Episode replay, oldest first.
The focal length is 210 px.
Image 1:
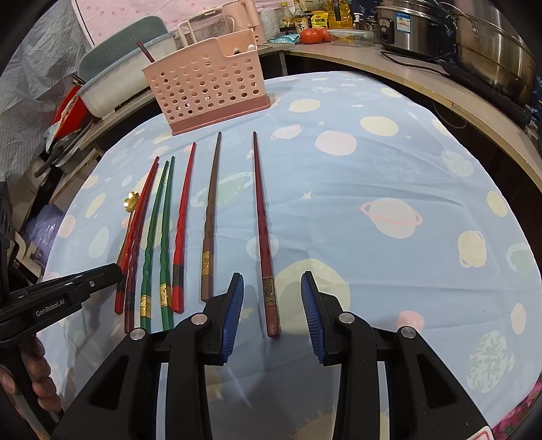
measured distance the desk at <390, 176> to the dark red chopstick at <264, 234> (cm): 12.9
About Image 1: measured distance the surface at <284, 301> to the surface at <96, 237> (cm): 26.3
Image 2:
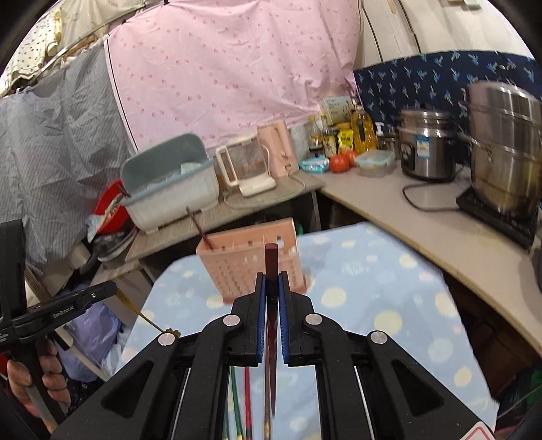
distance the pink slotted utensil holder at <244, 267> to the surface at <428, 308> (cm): 35.5
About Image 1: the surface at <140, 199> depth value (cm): 22.5
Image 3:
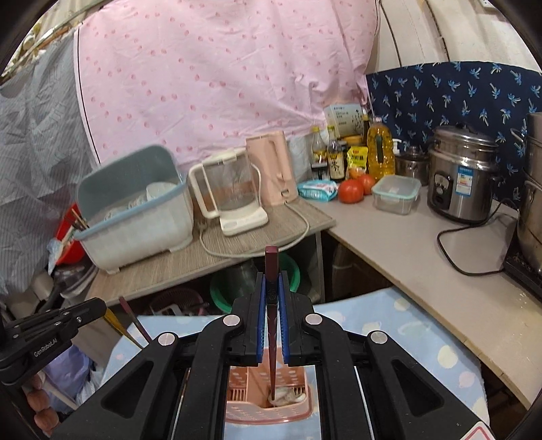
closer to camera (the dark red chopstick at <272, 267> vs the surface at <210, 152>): dark red chopstick at <272, 267>
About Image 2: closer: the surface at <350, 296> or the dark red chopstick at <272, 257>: dark red chopstick at <272, 257>
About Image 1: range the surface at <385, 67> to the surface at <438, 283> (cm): 46.4
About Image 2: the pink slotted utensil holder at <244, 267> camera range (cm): 37.7
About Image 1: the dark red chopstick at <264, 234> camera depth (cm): 16.0
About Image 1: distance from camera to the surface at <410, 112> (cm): 24.1
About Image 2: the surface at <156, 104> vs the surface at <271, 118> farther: surface at <271, 118>
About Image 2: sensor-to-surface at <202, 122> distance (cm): 85.4
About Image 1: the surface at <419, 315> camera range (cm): 10.1
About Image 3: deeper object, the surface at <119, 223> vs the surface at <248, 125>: surface at <248, 125>
